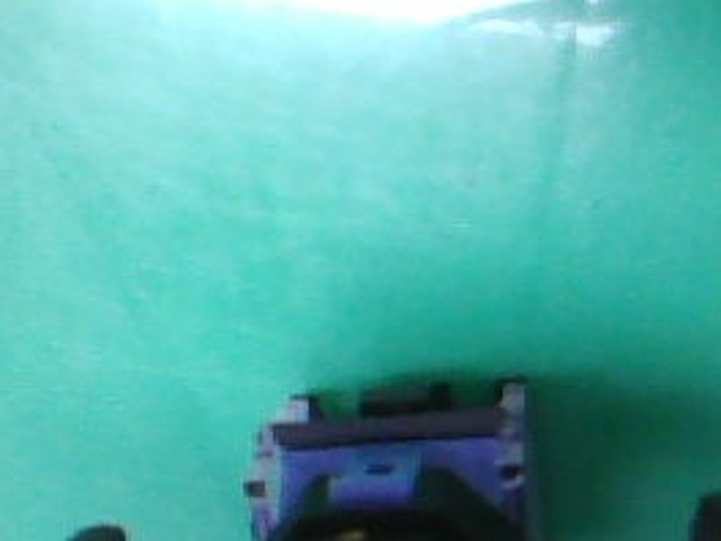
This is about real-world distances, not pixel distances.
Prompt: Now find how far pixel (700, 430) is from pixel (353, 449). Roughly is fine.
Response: Around 5 centimeters, point to point.

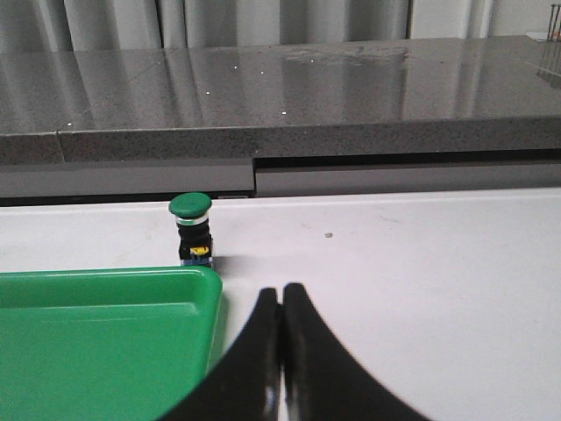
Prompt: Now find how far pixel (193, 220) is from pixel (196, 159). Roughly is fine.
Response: Around 16 centimeters, point to point.

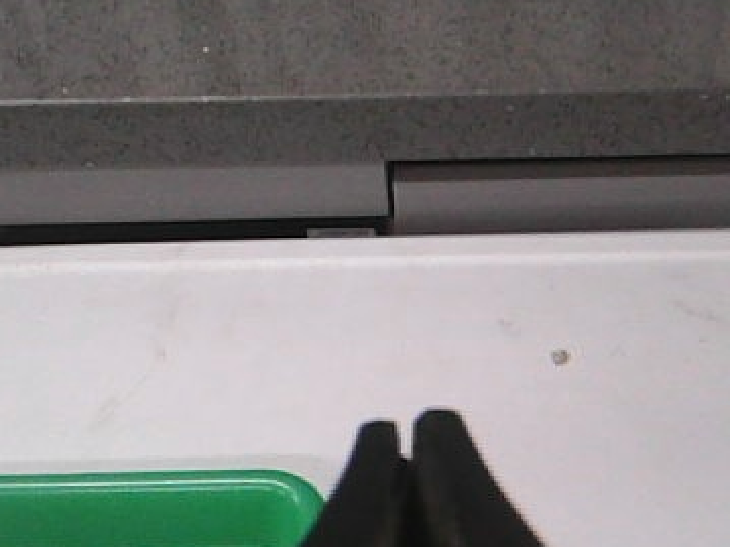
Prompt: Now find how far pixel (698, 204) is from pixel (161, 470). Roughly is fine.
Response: Around 32 centimeters, point to point.

